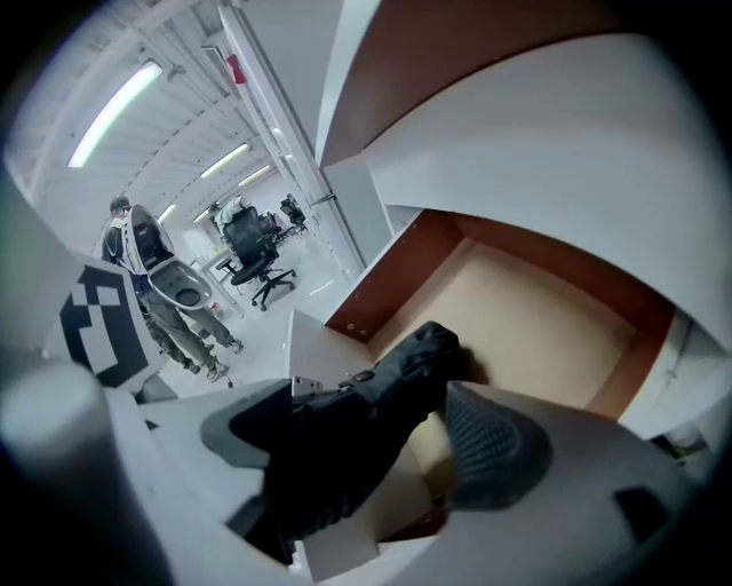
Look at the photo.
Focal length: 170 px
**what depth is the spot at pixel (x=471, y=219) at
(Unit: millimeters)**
around 216mm

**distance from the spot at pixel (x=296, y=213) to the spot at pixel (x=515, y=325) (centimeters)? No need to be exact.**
around 456cm

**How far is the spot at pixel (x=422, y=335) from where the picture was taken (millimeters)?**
around 160mm

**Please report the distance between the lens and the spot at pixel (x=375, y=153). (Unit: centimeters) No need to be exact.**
around 17cm

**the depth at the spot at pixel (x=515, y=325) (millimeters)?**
around 156mm

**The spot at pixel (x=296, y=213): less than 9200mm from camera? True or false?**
true

